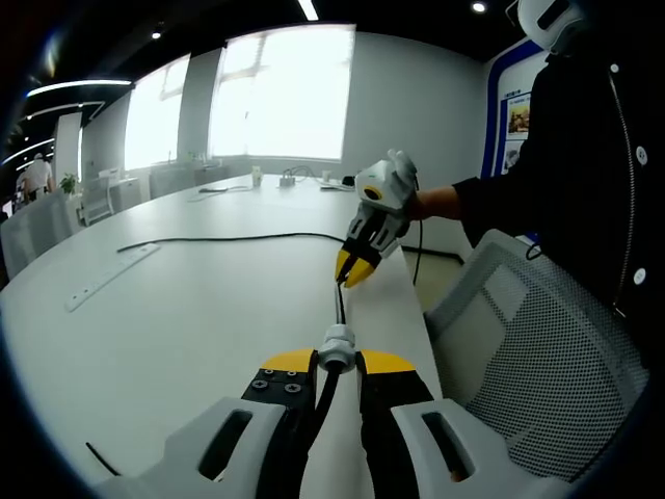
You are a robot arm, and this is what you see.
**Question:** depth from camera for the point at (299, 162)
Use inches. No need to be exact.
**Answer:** 90 inches from the camera.

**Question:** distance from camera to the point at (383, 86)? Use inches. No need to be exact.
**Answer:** 70 inches or so.

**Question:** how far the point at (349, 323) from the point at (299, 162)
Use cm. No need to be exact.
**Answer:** The distance is about 231 centimetres.

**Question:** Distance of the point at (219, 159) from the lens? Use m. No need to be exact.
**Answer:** 2.42 metres.

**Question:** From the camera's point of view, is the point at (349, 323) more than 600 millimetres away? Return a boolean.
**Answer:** False

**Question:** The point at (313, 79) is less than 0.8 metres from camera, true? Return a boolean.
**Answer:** False

